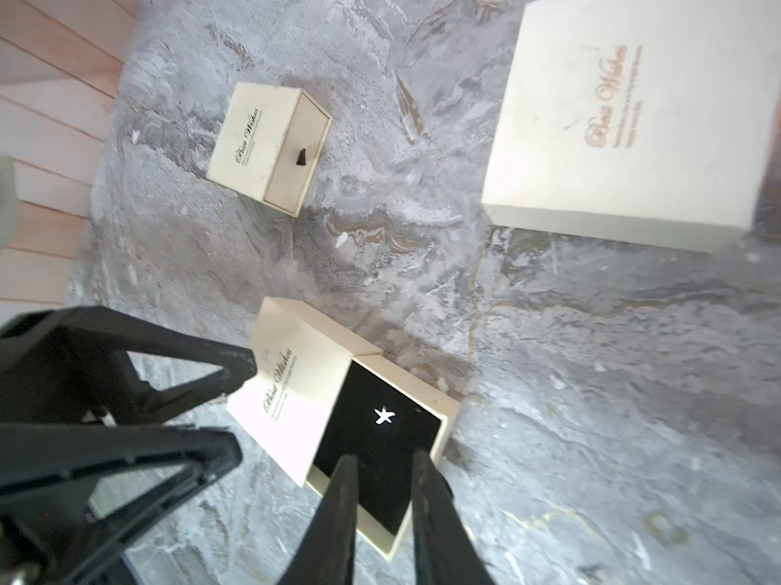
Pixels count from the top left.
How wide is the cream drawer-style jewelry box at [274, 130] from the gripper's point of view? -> 8.4 centimetres
